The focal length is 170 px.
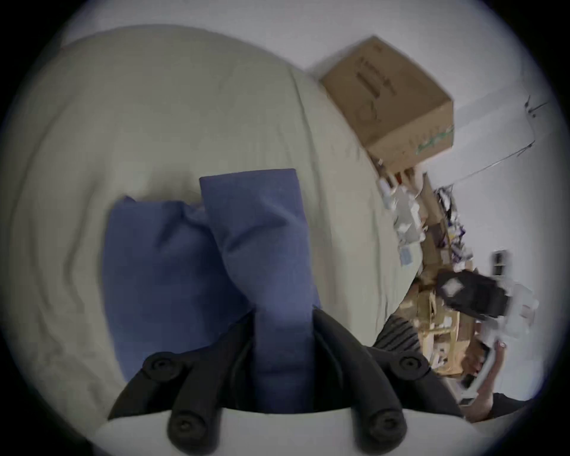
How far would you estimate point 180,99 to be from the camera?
0.153 meters

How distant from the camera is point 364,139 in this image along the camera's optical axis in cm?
52.1

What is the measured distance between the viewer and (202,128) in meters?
0.165

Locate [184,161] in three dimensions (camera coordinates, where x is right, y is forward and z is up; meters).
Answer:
(-0.104, 0.145, 0.070)

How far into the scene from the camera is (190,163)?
0.486 feet

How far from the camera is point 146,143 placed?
0.397ft

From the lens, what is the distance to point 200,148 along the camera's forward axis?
0.158 meters

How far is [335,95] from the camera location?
517 mm

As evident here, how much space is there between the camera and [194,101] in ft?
0.542

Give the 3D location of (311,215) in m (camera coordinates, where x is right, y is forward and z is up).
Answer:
(0.037, 0.232, 0.019)

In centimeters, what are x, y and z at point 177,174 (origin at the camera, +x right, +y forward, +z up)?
(-10.6, 13.8, 5.3)

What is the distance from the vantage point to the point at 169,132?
0.139m
